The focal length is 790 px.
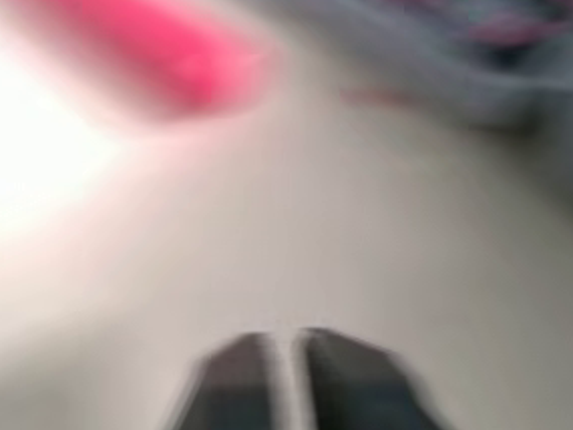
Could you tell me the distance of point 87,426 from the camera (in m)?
0.140

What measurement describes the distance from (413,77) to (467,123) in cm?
2.0

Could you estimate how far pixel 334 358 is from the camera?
0.085m

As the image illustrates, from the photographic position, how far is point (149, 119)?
0.199 meters

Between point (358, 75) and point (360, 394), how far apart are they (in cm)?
16.7

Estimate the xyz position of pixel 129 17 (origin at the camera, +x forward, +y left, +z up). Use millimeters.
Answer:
(210, 41, 52)

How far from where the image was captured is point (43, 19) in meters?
0.214

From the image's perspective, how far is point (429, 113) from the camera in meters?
0.231

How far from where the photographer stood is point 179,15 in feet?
0.700

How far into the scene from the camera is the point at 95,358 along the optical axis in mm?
150

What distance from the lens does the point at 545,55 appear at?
0.238 m

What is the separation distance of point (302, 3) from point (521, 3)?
0.074 metres

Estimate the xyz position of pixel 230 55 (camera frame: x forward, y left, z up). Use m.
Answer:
(0.210, 0.014, 0.041)

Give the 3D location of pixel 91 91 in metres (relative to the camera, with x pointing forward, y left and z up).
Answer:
(0.200, 0.049, 0.031)

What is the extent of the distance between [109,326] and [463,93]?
0.127m

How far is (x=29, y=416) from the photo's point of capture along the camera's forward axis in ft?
0.455
